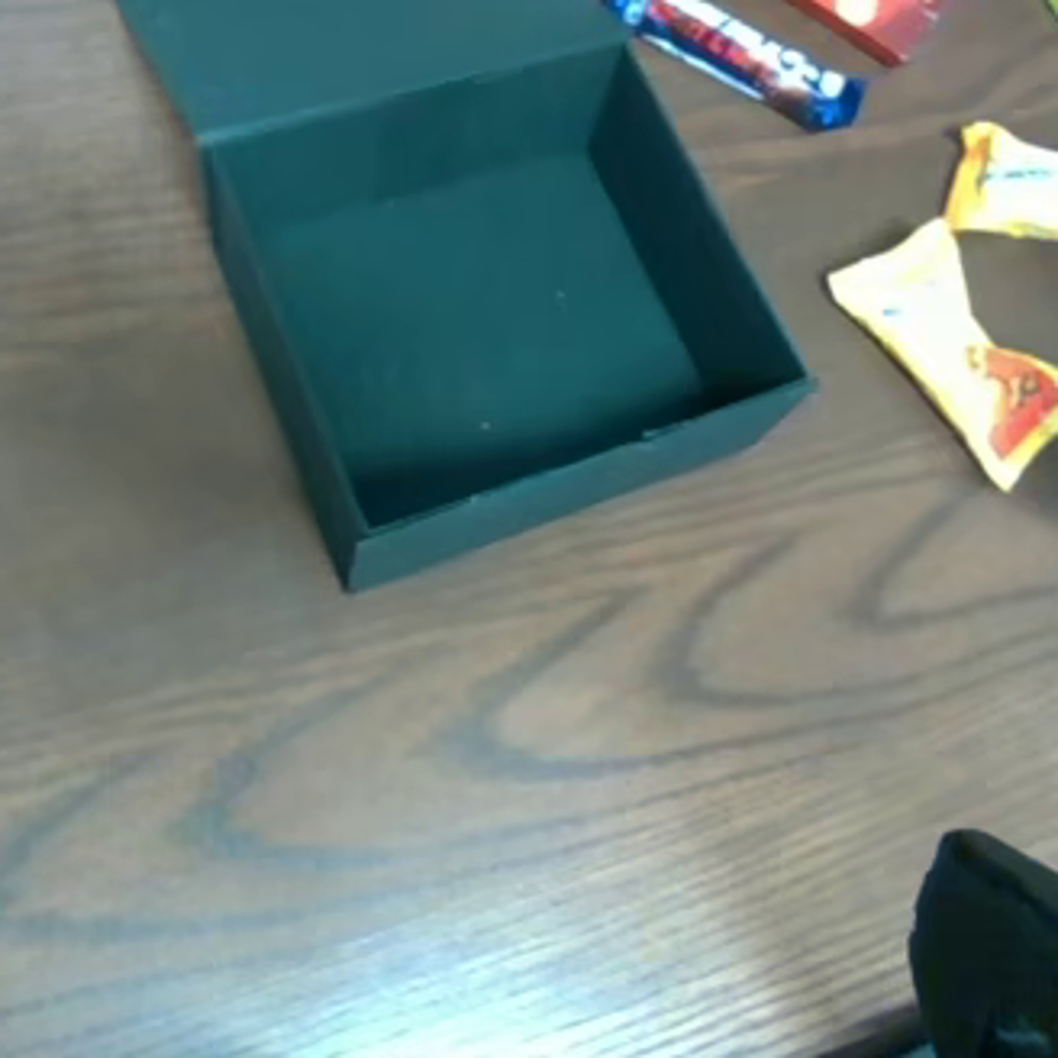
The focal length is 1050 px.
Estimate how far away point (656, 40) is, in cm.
56.3
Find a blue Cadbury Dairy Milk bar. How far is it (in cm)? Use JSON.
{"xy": [672, 20], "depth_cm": 54.5}
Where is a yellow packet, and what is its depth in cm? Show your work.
Pixel: (1011, 398)
Endpoints: (882, 252), (1047, 441)
Size in the image = √((1047 - 882)² + (441 - 252)²) = 251 px
Real size ≈ 12.1 cm
Depth = focal length · real size / size in the image = 1050 · 12.1 / 251 = 50.6 cm
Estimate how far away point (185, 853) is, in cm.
41.3
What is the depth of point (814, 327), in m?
0.522
